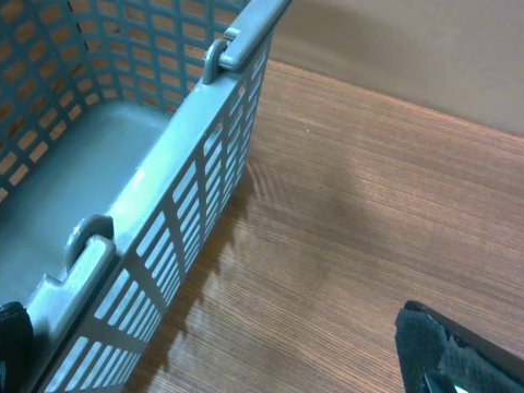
For alignment with the grey plastic lattice basket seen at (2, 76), what lateral step should the arm take?
=> 21.1 cm to the left
Compute the distance along the gripper's forward axis from the finger tips to the grey plastic lattice basket.
=> 29.1 cm
